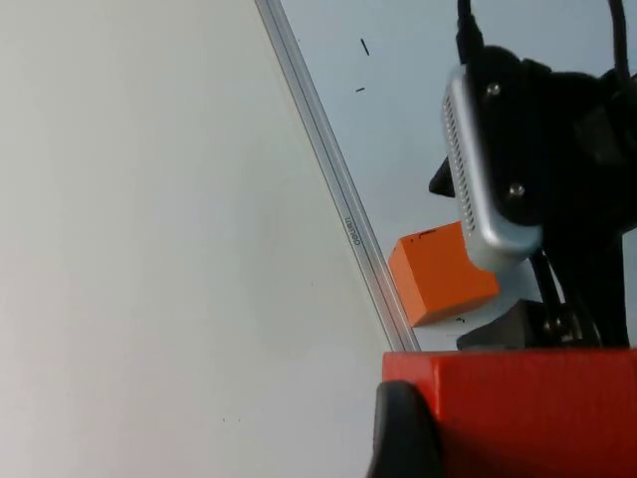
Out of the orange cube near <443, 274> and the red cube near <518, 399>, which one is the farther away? the orange cube
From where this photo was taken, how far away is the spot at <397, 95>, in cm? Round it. It's 48cm away.
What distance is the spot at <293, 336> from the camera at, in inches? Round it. Around 16in.
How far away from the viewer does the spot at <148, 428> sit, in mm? Maybe 389mm.
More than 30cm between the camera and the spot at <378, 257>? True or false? true
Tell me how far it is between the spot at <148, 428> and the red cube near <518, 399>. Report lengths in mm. About 328mm.
